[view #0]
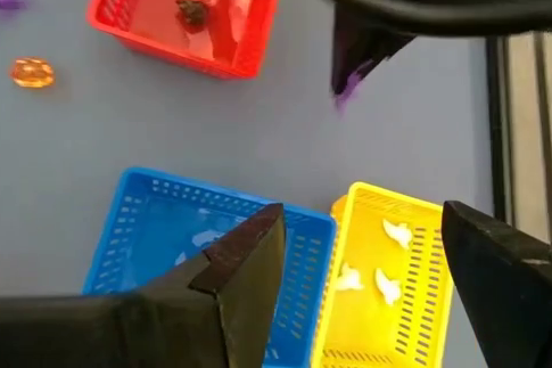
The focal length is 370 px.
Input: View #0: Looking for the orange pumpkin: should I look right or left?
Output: Left
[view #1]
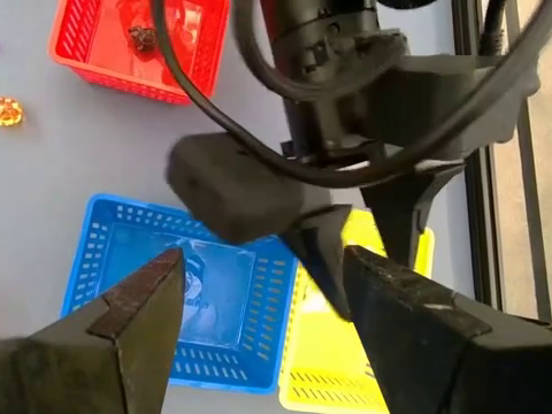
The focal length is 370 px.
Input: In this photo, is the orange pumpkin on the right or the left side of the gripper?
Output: Left
